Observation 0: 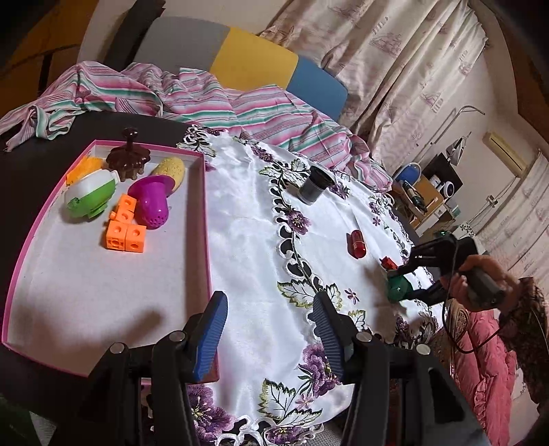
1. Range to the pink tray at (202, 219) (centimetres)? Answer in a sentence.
The image puts the pink tray at (202, 219) at a depth of 21.3 cm.
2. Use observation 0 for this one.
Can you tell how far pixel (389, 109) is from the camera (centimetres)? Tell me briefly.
The image puts pixel (389, 109) at a depth of 108.8 cm.
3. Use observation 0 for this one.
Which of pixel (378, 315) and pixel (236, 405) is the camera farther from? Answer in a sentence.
Comparing pixel (236, 405) and pixel (378, 315), the more distant object is pixel (378, 315).
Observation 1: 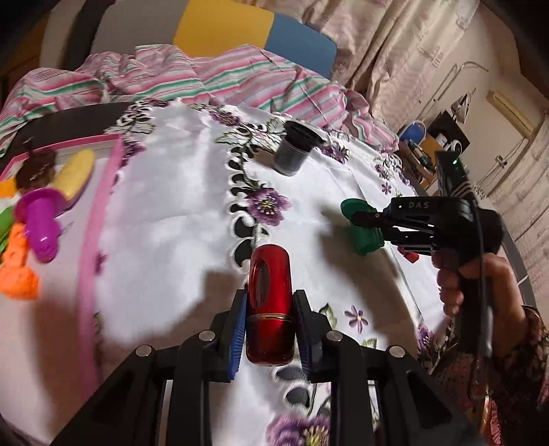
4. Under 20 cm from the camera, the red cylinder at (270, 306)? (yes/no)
Yes
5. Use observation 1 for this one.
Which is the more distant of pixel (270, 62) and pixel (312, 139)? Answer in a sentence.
Between pixel (312, 139) and pixel (270, 62), the one that lies farther from the camera is pixel (270, 62).
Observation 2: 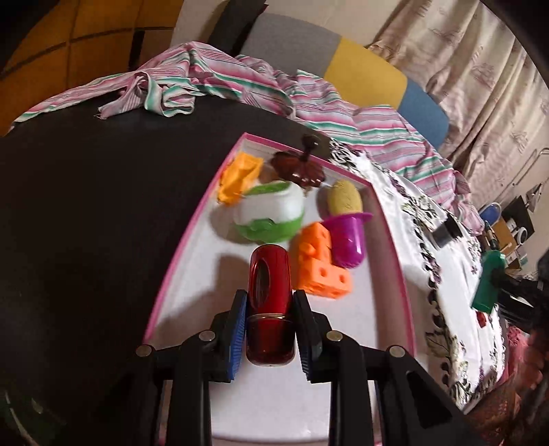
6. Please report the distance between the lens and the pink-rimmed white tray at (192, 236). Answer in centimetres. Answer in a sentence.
The distance from the camera to the pink-rimmed white tray at (192, 236) comes out to 14.2 cm.
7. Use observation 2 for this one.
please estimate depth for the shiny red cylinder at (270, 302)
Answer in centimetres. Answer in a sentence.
Measured from the camera, the shiny red cylinder at (270, 302) is 10.8 cm away.
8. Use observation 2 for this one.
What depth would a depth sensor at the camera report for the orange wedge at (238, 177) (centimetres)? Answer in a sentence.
Along the camera's viewing axis, the orange wedge at (238, 177) is 20.4 cm out.
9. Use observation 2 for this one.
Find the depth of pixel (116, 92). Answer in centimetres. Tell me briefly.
The image puts pixel (116, 92) at a depth of 26.1 cm.
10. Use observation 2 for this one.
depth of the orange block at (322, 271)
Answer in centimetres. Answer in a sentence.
The orange block at (322, 271) is at a depth of 15.9 cm.
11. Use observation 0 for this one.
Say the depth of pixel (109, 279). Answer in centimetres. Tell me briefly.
The distance between the lens and pixel (109, 279) is 14.9 cm.
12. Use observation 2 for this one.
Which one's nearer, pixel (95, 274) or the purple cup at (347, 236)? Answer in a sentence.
When pixel (95, 274) and the purple cup at (347, 236) are compared by distance to the camera, the closer is pixel (95, 274).
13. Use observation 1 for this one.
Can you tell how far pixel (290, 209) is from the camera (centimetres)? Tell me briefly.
Measured from the camera, pixel (290, 209) is 23.8 cm away.
